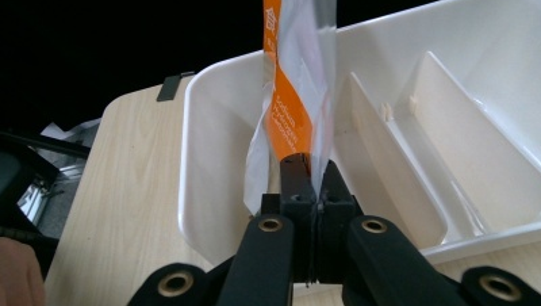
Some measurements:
Prompt: Compute the depth of pixel <14, 156> in camera coordinates. Give it in cm.
Response: Around 29.1 cm

Prompt: Quick one: depth of pixel <363, 62> (cm)?
Response: Around 21.6 cm

Prompt: Guess how far the white plastic bin located at <213, 161> is from the lens. Give it in cm. Not visible? Then just say "absent".
Response: Around 18.9 cm

